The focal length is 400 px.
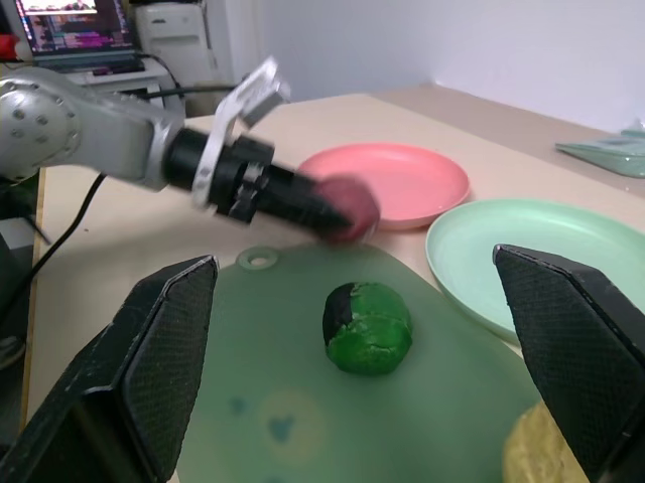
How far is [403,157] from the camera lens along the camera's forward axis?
511 mm

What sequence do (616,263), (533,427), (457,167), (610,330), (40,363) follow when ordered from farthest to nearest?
(457,167) → (616,263) → (40,363) → (533,427) → (610,330)

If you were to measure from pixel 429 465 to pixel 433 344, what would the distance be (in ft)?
0.274

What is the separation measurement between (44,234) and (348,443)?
36.5 centimetres

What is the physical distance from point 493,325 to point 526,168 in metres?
0.325

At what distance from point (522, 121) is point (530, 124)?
0.052 ft

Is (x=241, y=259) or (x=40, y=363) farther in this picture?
(x=241, y=259)

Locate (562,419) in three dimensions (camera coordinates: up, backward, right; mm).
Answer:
(-34, -75, 46)

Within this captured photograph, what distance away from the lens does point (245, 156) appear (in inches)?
11.45

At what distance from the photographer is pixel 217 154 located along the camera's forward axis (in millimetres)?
281

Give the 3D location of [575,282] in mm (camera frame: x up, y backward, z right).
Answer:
(-7, -72, 47)

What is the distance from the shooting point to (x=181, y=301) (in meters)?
0.076

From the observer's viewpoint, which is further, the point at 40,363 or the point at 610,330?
the point at 40,363

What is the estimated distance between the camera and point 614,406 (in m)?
0.062

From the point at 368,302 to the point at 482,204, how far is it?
215mm

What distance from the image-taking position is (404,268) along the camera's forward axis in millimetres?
340

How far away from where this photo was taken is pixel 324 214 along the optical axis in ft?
0.987

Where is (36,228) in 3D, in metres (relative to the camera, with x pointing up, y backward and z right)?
(0.013, -0.403, -0.290)

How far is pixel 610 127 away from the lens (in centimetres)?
62.7

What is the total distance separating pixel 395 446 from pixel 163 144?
24.7 centimetres

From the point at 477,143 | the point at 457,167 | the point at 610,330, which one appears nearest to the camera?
the point at 610,330

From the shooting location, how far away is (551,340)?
78 millimetres

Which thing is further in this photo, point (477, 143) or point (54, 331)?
point (477, 143)
